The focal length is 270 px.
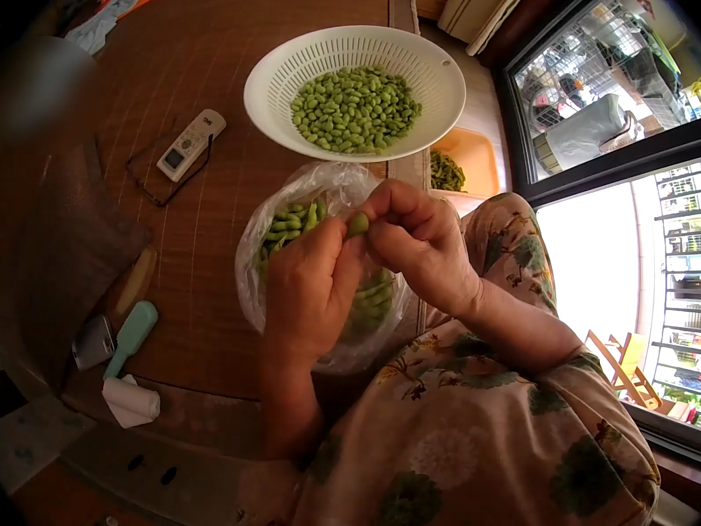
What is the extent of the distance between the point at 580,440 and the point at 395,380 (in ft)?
0.742

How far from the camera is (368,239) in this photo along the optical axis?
0.202 metres

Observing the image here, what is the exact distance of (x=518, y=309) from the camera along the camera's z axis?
22.1 centimetres

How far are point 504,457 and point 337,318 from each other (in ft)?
0.581

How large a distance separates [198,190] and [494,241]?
52.1cm

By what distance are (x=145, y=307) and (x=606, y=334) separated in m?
2.240

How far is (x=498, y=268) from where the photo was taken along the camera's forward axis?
18.18 inches

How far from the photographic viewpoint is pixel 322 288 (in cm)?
18.5

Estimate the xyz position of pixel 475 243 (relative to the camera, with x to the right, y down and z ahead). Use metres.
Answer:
(0.271, -0.045, 0.543)

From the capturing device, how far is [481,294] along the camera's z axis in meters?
0.208

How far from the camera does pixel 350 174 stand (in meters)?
0.317

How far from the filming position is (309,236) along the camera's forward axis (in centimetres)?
19.8

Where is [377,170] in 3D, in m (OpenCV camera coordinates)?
(0.037, -0.133, 0.373)

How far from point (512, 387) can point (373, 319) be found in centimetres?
18.9

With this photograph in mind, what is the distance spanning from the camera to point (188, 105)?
14.12 inches

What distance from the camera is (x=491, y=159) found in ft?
2.361

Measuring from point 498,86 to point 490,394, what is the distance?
140.6 cm

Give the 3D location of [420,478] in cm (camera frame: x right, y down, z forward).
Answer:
(5.7, 17.9, 16.6)
